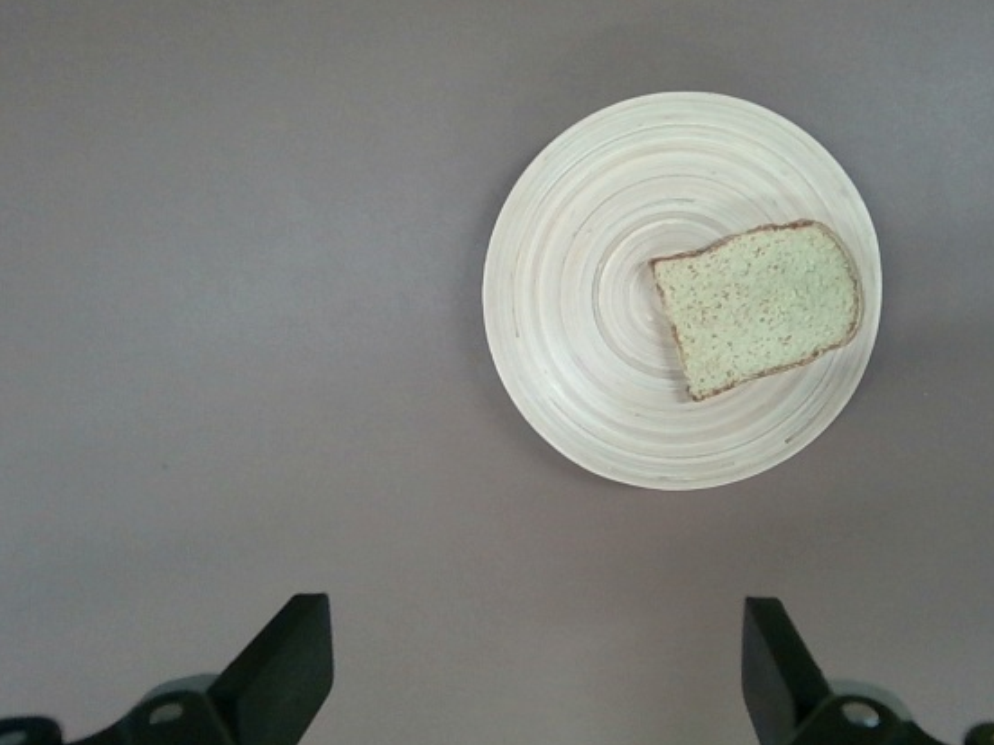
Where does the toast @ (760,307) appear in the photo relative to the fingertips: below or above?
above
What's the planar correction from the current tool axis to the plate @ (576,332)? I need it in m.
0.006 right; 0.060 up
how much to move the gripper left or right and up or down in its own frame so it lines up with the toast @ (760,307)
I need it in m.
0.147 right; 0.080 up
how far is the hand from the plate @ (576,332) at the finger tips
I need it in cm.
40.9
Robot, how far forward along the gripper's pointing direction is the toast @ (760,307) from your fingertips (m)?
0.380
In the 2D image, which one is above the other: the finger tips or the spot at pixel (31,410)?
the spot at pixel (31,410)
